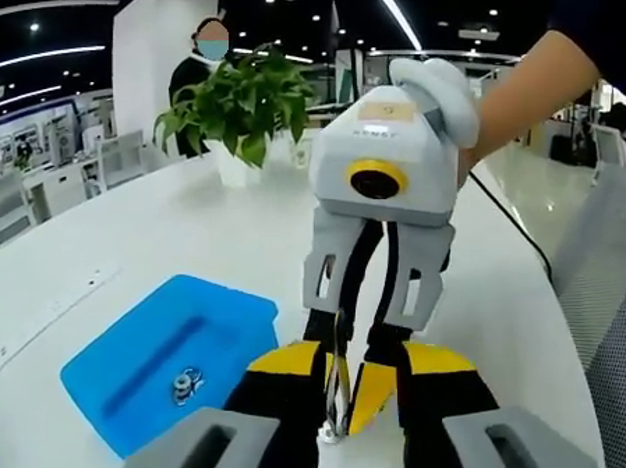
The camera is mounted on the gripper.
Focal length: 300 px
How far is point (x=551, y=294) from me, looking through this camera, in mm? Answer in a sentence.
The estimated depth of point (x=551, y=294) from the camera is 244 mm.

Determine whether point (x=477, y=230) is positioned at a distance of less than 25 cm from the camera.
nope

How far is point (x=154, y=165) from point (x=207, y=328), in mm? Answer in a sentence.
From point (x=154, y=165) to point (x=207, y=328) it is 3119 mm.

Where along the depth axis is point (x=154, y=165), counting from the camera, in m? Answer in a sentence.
The distance between the lens and point (x=154, y=165) is 2.802 m.

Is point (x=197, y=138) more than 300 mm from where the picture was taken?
yep

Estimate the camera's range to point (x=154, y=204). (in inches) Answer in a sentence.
The range from the camera to point (x=154, y=204) is 25.8 in.

